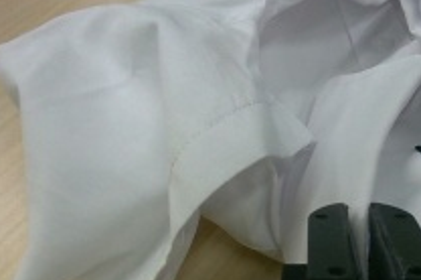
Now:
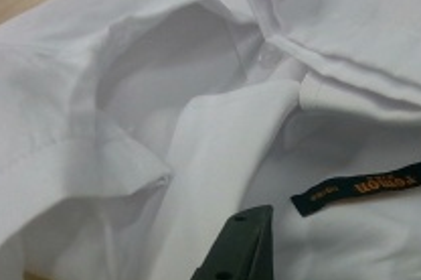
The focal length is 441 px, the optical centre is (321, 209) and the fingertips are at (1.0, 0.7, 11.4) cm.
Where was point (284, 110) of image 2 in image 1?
[413, 89]
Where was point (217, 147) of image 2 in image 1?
[353, 118]
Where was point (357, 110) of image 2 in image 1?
out of view
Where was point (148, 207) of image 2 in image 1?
[297, 165]
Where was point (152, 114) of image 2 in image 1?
[286, 82]
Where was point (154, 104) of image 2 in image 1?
[289, 75]
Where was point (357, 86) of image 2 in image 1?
out of view
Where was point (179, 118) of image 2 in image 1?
[319, 90]
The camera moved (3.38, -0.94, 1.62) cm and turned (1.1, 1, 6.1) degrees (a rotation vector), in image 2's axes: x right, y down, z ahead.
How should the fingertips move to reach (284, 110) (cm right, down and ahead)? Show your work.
Match in image 1: (413, 89)
Lens distortion: small
Without the rotation = (413, 89) rotated by (-1.1, -1, -6.1) degrees = (392, 90)
Disparity in x = 392 - 284 = 108 px
Pixels from centre = 392 - 321 = 71 px
Depth = (focal length * move right - pixels from centre * move ahead) / disparity = (441 * 3.38 - 71 * 1.62) / 108 = (1490.58 - 115.02) / 108 = 1375.56 / 108 = 12.7 cm
Right of the camera = (x - centre x) * depth / focal length = (284 - 321) * 12.7 / 441 = -1.1 cm
Down from the camera = (y - centre y) * depth / focal length = (110 - 209) * 12.7 / 441 = -2.9 cm
From the fingertips = (right, down, depth) - fingertips = (-1.1, -2.9, 12.7) - (1.0, 0.7, 11.4) = (-2.1, -3.6, 1.3) cm
Would closing now pinch that exact spot? no
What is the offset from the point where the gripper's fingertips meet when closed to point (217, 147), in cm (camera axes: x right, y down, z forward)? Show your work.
Match in image 1: (353, 118)
Lens distortion: small
Without the rotation = (353, 118) rotated by (-1.1, -1, -6.1) degrees = (336, 124)
Disparity in x = 336 - 217 = 119 px
Pixels from centre = 336 - 321 = 15 px
Depth = (focal length * move right - pixels from centre * move ahead) / disparity = (441 * 3.38 - 15 * 1.62) / 119 = (1490.58 - 24.3) / 119 = 1466.28 / 119 = 12.3 cm
Right of the camera = (x - centre x) * depth / focal length = (217 - 321) * 12.3 / 441 = -2.9 cm
Down from the camera = (y - centre y) * depth / focal length = (147 - 209) * 12.3 / 441 = -1.7 cm
From the fingertips = (right, down, depth) - fingertips = (-2.9, -1.7, 12.3) - (1.0, 0.7, 11.4) = (-3.9, -2.4, 0.9) cm
Would closing now pinch that exact spot? no
